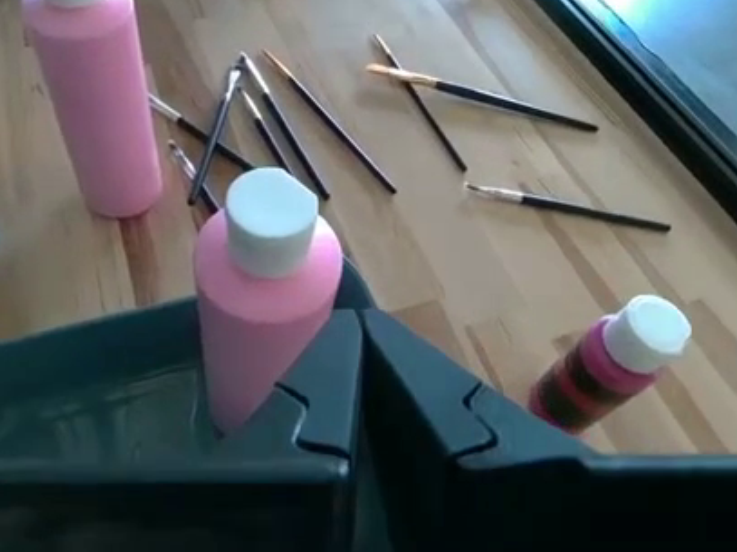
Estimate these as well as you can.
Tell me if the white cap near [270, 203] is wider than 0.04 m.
No

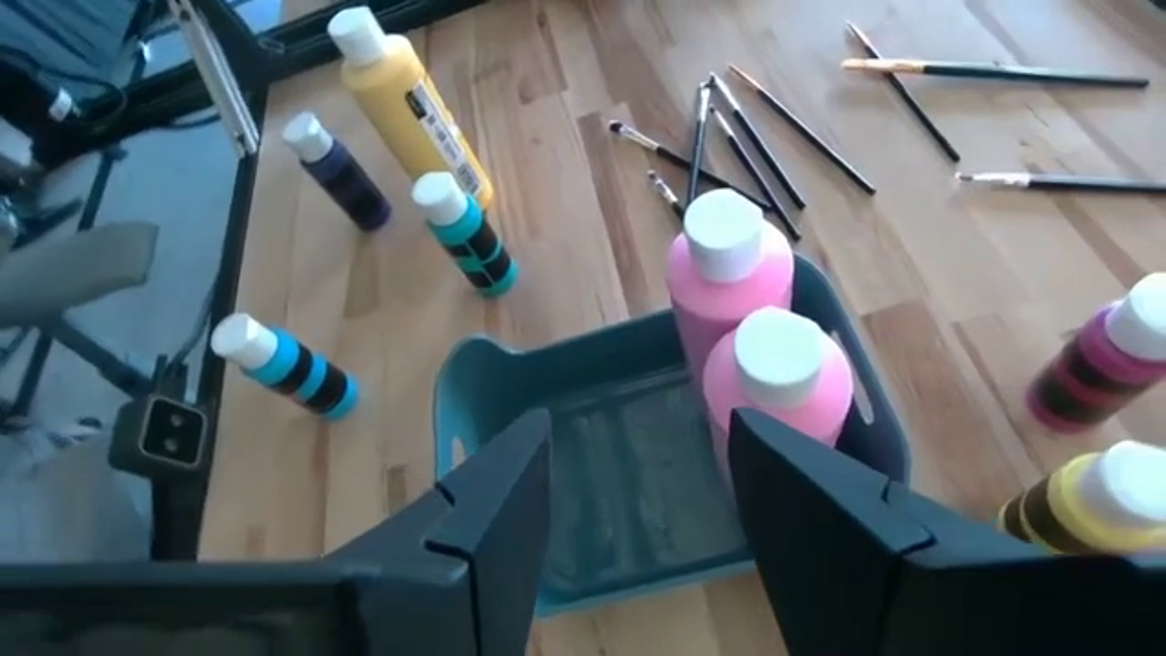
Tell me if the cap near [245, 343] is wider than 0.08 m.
No

